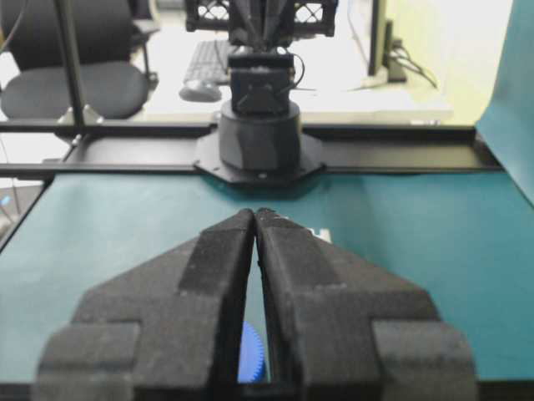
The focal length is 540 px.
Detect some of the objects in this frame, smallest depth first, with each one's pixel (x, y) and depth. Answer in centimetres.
computer mouse: [193, 90], 128.8 cm
computer monitor: [367, 19], 141.7 cm
black office chair: [115, 88], 211.7 cm

